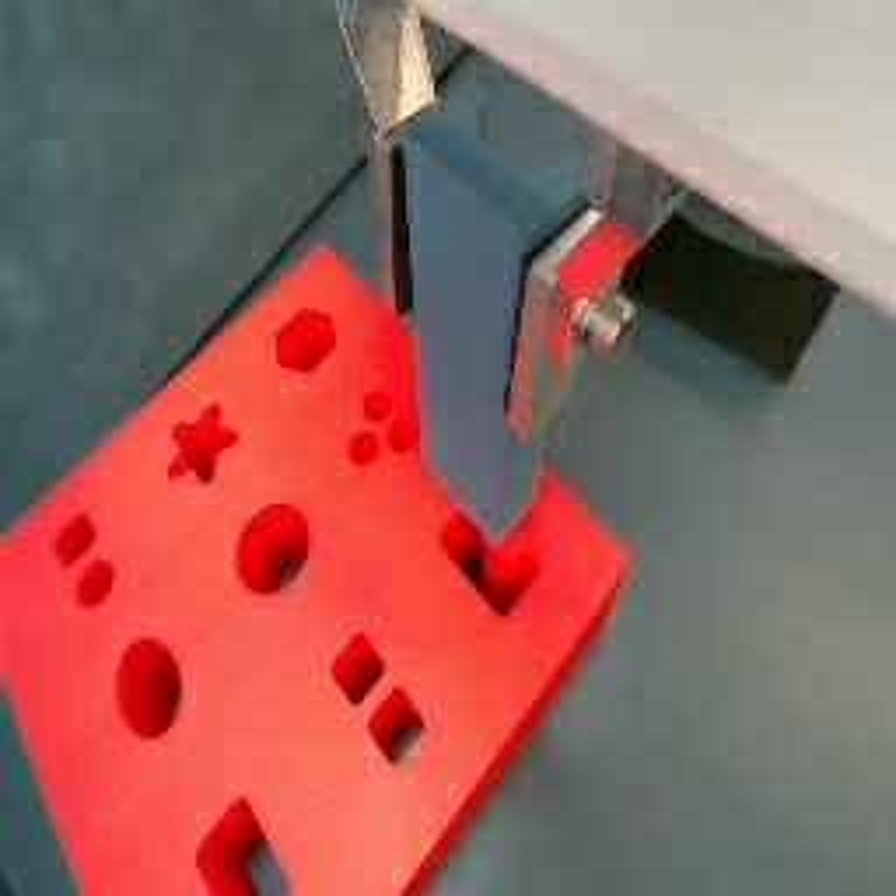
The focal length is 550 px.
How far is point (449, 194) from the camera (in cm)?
11.6
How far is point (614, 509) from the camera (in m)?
0.307
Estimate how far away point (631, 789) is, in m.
0.252
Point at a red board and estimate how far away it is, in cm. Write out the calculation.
Position in the image: (257, 610)
Edge pixels: (93, 457), (457, 826)
Apparent size = √((457 − 93)² + (826 − 457)²) = 518 px
Actual size ≈ 23.3 cm
Depth = focal length × actual size ÷ apparent size = 550 × 23.3 ÷ 518 = 24.7 cm
